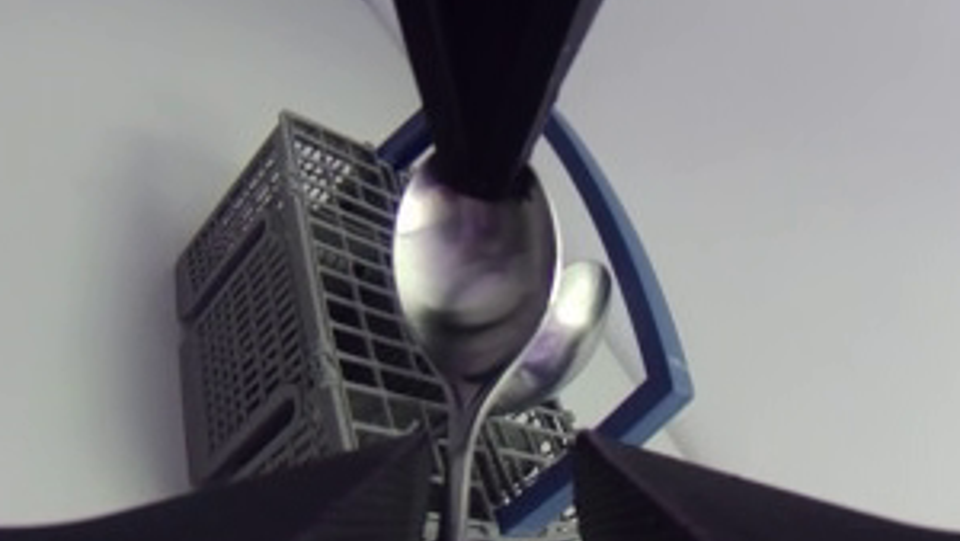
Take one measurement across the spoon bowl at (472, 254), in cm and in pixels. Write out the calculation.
Actual size ≈ 3.0 cm
Edges: (453, 383), (484, 200)
Size in pixels = √((484 − 453)² + (383 − 200)²) = 186 px
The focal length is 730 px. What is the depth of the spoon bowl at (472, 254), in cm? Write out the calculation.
Depth = focal length × actual size ÷ size in pixels = 730 × 3.0 ÷ 186 = 11.8 cm
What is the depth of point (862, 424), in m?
0.689
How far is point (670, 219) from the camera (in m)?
0.794
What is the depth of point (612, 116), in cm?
82.7
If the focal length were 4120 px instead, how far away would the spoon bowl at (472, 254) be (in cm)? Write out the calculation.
Depth = focal length × actual size ÷ size in pixels = 4120 × 3.0 ÷ 186 = 66.5 cm
